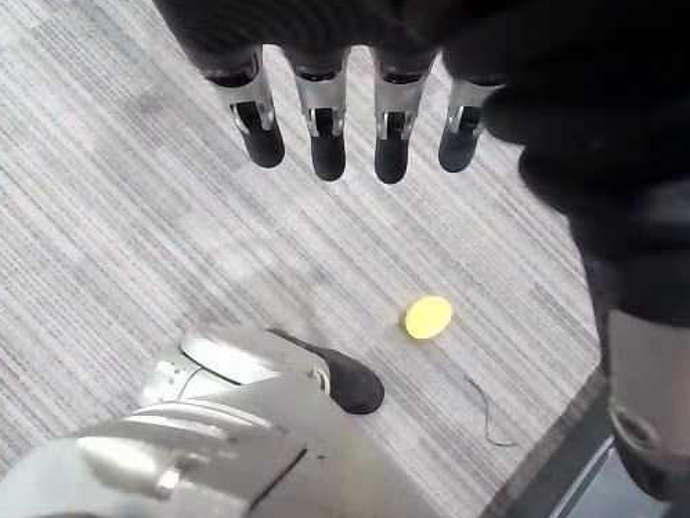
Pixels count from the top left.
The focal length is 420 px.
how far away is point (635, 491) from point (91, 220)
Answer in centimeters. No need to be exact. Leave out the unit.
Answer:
73
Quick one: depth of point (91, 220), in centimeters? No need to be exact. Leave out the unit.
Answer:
57
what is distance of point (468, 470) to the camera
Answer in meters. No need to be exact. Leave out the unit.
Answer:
0.54
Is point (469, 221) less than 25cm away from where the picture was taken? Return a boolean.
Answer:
False
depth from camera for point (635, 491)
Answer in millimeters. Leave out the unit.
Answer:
433
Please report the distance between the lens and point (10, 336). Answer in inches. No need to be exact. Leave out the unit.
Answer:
21
